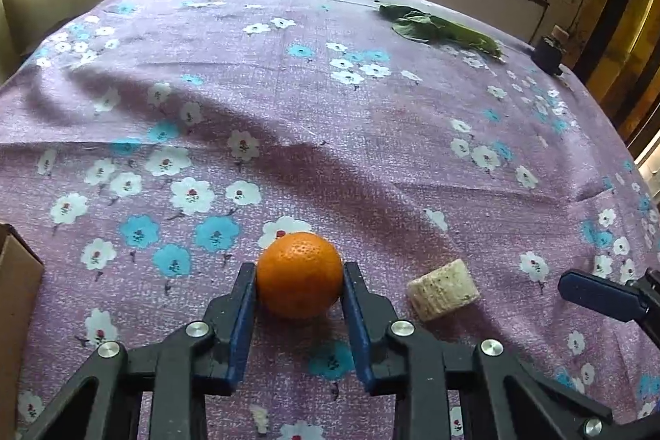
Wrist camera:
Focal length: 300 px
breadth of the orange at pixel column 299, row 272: 3.3 centimeters.
